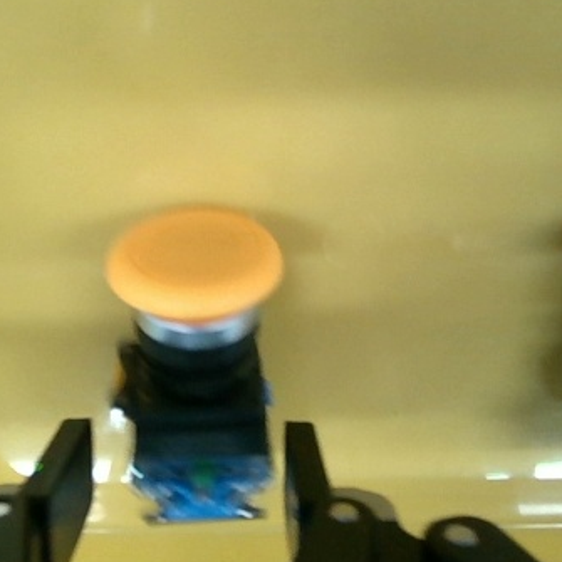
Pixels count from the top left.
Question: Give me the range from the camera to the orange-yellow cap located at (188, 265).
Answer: ~5.8 in

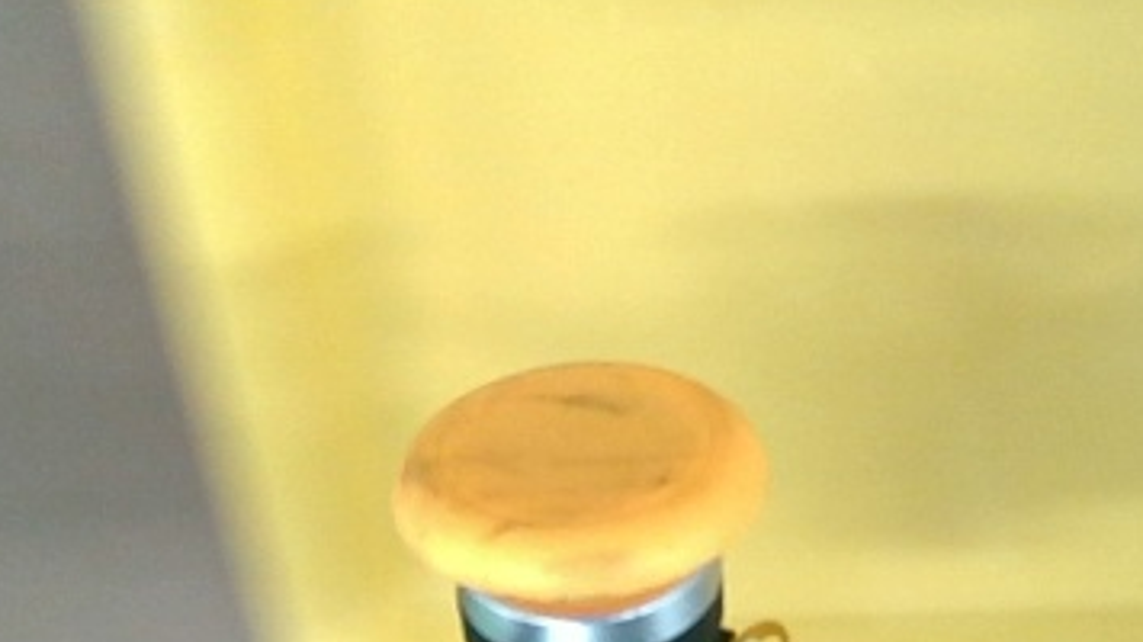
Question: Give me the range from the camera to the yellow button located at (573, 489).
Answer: ~5.0 in

